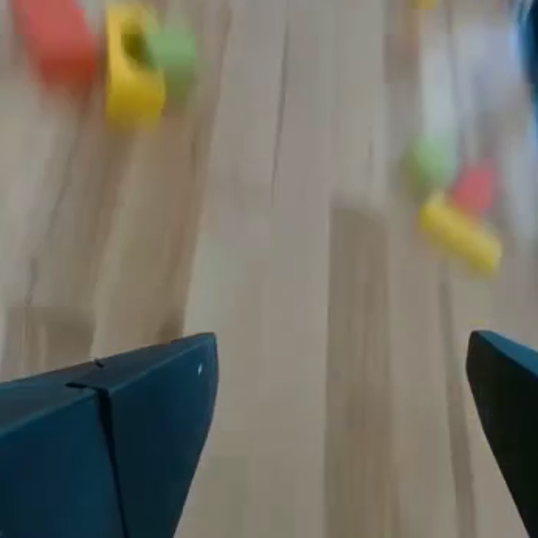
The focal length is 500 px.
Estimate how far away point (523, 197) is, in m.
0.45
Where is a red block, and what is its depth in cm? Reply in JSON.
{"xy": [51, 25], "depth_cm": 27.1}
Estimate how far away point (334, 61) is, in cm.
40.6
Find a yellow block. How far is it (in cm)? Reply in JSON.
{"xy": [455, 230], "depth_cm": 37.4}
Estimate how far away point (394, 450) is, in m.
0.30
